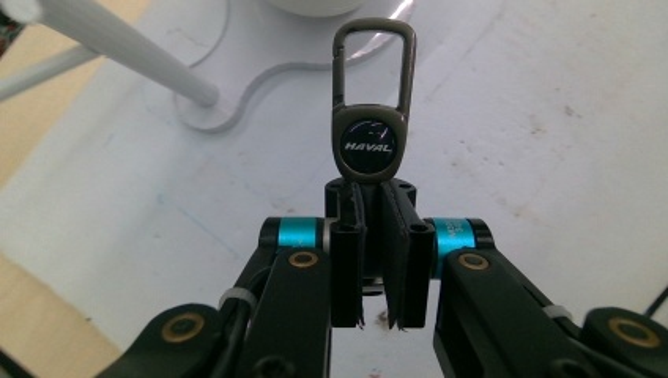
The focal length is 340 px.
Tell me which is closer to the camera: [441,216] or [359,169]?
[359,169]

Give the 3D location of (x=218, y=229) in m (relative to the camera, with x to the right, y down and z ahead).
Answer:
(-0.102, 0.035, 0.300)

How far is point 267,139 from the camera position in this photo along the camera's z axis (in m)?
0.30

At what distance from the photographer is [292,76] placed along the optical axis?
296 mm

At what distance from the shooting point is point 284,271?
69 mm

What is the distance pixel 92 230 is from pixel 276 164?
17.5cm

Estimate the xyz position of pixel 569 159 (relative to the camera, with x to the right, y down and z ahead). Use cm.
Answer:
(20.4, -2.5, 29.5)

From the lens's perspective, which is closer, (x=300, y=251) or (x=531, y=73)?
(x=300, y=251)

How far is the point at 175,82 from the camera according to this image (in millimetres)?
227

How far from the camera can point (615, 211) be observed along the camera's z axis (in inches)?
11.61

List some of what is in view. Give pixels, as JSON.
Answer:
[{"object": "dark keychain", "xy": [372, 101]}]

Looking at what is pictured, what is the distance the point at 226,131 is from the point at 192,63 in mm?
61

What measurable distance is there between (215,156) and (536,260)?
29.5 centimetres

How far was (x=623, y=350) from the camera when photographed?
5.1 cm

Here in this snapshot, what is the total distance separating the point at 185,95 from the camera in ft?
0.83

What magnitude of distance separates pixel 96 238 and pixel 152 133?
0.11 m

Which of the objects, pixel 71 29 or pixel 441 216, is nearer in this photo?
pixel 71 29

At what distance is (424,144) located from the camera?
0.972 feet
